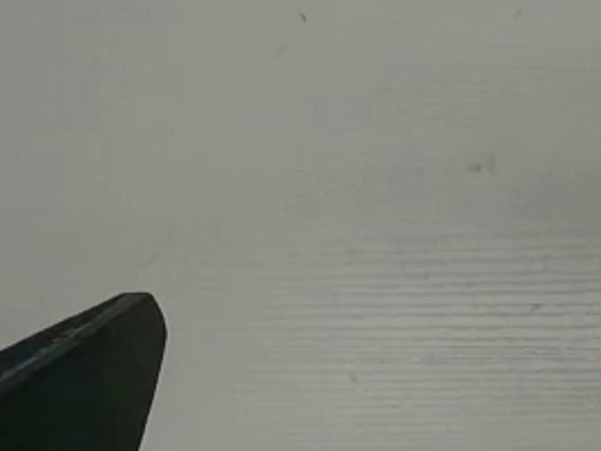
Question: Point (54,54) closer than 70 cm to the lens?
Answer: Yes.

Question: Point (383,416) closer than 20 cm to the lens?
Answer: No.

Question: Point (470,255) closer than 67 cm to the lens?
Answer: Yes.

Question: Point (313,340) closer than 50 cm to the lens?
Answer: Yes.

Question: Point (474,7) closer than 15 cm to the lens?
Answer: No.

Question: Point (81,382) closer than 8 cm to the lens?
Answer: No.

